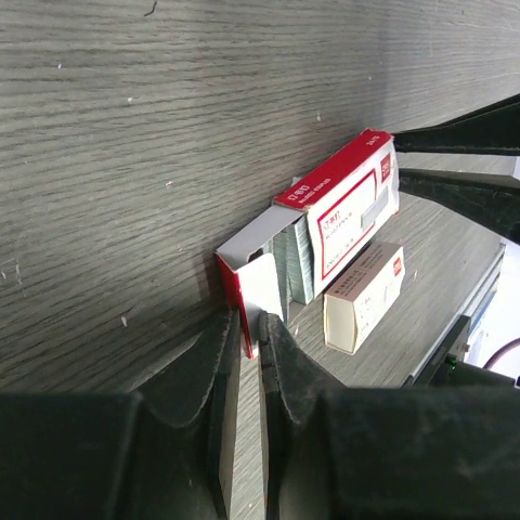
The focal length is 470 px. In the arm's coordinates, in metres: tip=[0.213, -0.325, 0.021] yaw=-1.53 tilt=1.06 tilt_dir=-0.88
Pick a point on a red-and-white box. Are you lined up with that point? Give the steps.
Red-and-white box: at (341, 197)
Spot straight below the gripper: (225, 312)
Gap right in the picture ≈ 0.043 m
Gap up in the picture ≈ 0.033 m
Picture right, in the arm's axes = (cos(yaw), sin(yaw)) = (cos(-1.53), sin(-1.53)) = (0.041, -0.999)
Picture up, in the arm's axes = (-sin(yaw), cos(yaw)) = (0.999, 0.041)
Move = gap right × picture right + gap up × picture up = 0.043 × (0.041, -0.999) + 0.033 × (0.999, 0.041) = (0.035, -0.042) m
Goal = tip + move = (0.213, -0.325) + (0.035, -0.042) = (0.248, -0.367) m
Distance to move = √(0.035² + (-0.042)²) = 0.055 m
Lined up (within 0.02 m)? 0.055 ≥ 0.02, so no
